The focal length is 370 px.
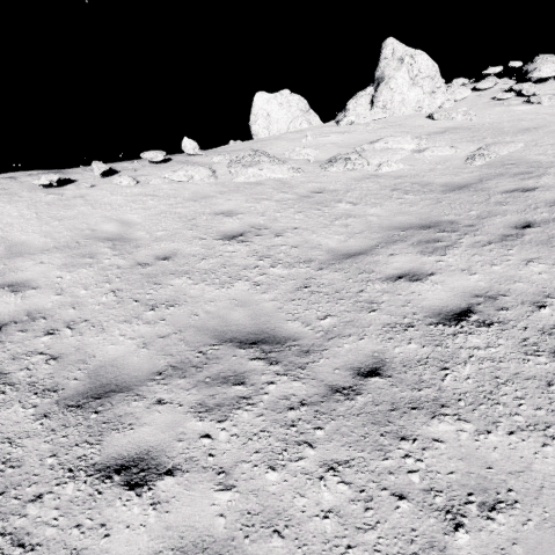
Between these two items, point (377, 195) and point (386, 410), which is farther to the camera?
point (377, 195)

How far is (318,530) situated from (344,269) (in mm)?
3939

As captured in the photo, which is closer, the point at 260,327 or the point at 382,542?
the point at 382,542

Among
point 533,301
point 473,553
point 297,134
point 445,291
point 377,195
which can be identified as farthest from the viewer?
point 297,134

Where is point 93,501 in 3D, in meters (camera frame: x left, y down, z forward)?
(1.36, 1.65, 2.54)

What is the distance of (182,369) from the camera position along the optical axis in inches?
154

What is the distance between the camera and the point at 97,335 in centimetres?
455

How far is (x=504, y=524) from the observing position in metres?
2.27

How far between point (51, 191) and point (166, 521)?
949 cm

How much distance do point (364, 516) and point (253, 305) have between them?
10.4ft

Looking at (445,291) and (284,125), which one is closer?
(445,291)

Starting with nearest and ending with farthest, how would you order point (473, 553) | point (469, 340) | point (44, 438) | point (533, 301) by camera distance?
point (473, 553) < point (44, 438) < point (469, 340) < point (533, 301)

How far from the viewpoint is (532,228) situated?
6008mm

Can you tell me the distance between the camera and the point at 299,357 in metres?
3.96

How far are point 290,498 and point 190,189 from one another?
8.09 meters

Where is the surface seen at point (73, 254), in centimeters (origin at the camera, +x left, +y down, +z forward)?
(367, -40, 643)

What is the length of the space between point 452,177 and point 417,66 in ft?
22.4

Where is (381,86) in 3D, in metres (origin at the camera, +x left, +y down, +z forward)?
(-3.70, -6.85, 14.17)

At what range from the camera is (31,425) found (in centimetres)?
327

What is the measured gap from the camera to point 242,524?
7.68 ft

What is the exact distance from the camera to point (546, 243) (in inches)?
217

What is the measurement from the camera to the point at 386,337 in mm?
4153

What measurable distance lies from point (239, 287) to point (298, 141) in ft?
30.5
